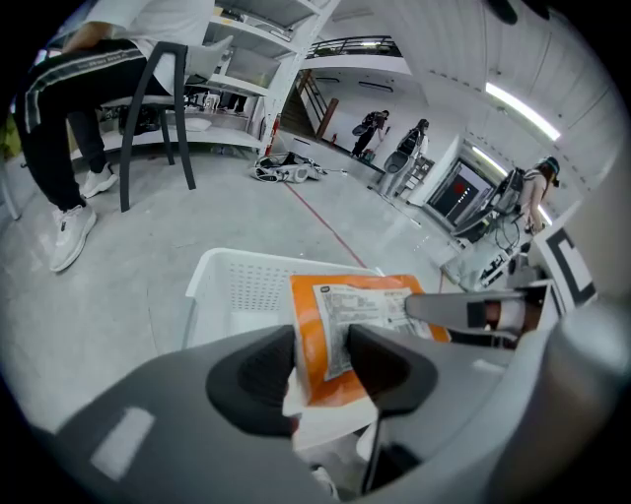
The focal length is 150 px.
[request] Let me know the depth of the point at (348,209). In feet, please.
[reply] around 3.8 ft
[request] Checking: how far is the point at (368,123) from my camera right now (feet)?
[reply] around 9.4 ft
[request] Given the point at (347,136) and the point at (347,202), return the one closer to the camera.
[reply] the point at (347,202)
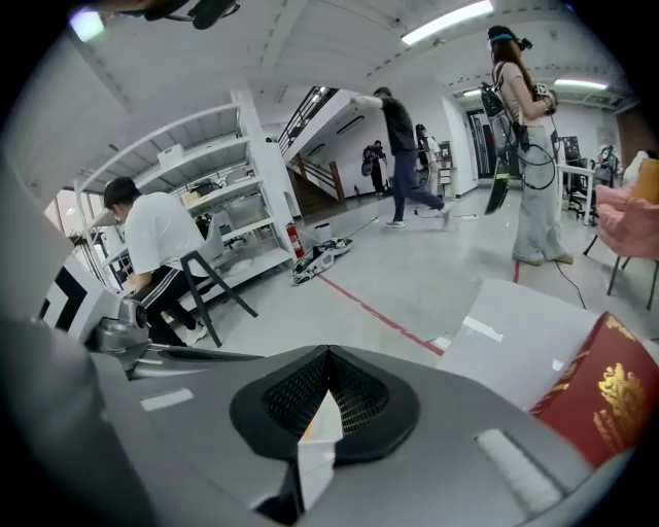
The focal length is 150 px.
[request] Let me know the depth of the point at (411,243). In feet, please.
[reply] around 4.7 ft
[request] Checking: how far is the point at (278,195) from my camera right now (feet)?
[reply] around 5.8 ft
[request] Given the point at (346,305) and the point at (424,355), return the one closer to the camera.
[reply] the point at (424,355)
